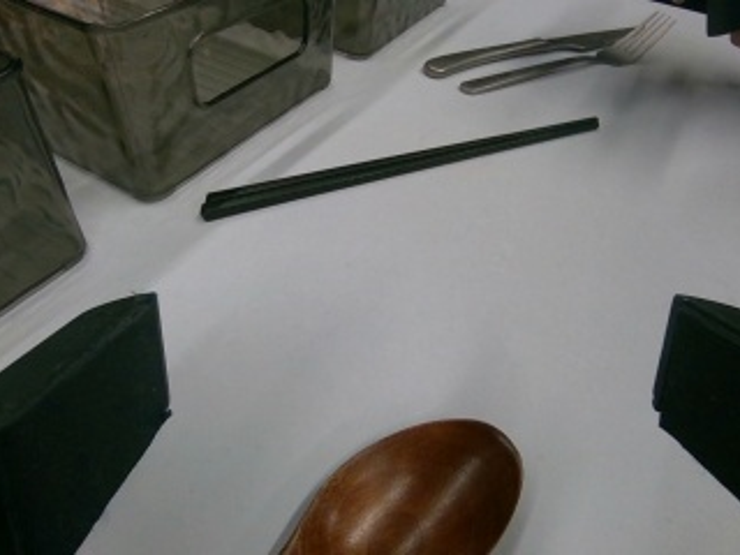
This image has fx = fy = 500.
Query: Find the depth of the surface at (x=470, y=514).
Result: 0.134 metres
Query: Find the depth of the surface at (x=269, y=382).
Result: 0.173 metres
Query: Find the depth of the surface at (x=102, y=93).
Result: 0.189 metres
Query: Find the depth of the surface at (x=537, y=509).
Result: 0.154 metres
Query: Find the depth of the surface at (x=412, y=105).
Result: 0.305 metres
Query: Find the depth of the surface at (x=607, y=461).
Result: 0.167 metres
